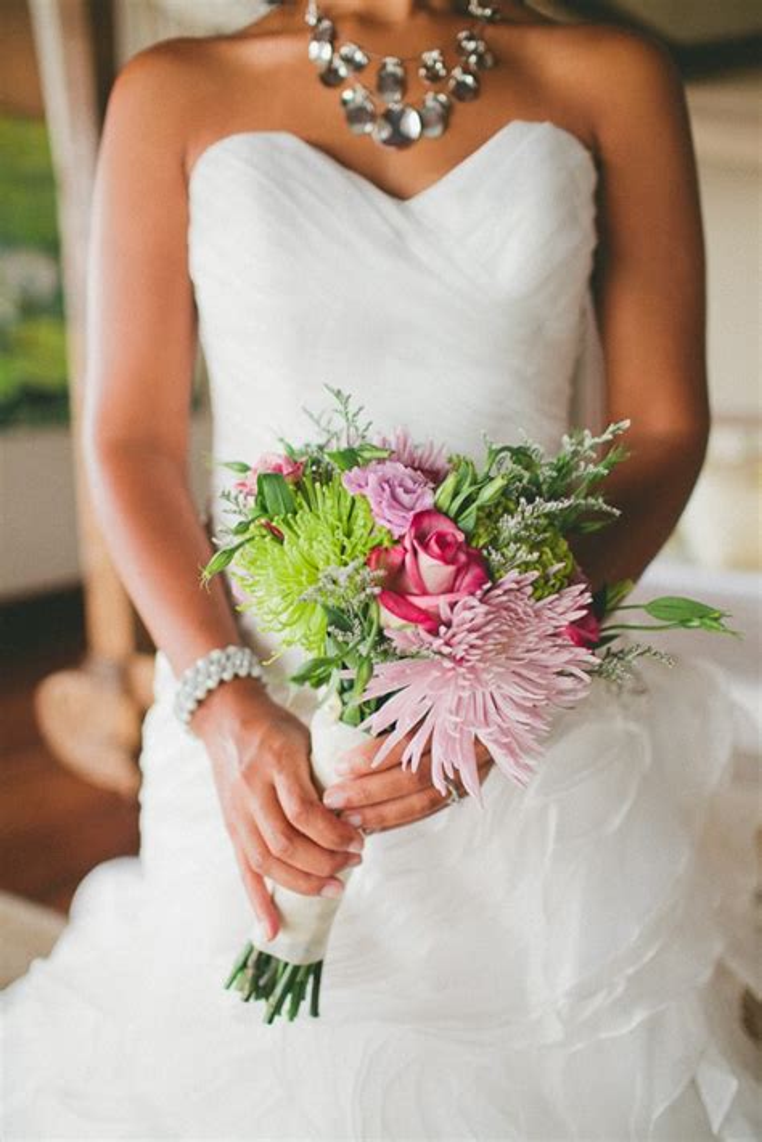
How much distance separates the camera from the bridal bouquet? ~84.8 cm
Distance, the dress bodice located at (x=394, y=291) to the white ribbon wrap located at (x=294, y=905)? ~42.6 cm
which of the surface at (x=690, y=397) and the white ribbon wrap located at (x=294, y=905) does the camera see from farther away the surface at (x=690, y=397)
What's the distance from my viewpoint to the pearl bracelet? ~103.1 cm
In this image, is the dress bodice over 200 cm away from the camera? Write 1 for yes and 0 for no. 0
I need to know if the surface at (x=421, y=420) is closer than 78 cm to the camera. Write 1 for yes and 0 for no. 0
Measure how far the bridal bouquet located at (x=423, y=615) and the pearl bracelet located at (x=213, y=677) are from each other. ~23.0 cm
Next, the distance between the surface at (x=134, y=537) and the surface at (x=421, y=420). ~21.4 cm
